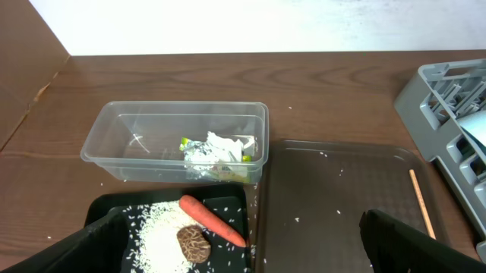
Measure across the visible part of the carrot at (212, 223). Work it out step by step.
True size ~ 13.2 cm
Edge pixels: (181, 198), (242, 247)
Size in the image = sqrt((242 - 181)**2 + (247 - 198)**2) = 78 px
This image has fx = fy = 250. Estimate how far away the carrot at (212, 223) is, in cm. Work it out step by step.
Distance from the camera = focal length * true size / size in the image = 250 * 13.2 / 78 = 42.3 cm
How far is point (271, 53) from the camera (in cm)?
68.9
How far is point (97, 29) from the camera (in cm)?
66.8
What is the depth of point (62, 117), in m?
0.599
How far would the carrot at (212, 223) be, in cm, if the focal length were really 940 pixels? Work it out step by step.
Distance from the camera = focal length * true size / size in the image = 940 * 13.2 / 78 = 159.1 cm
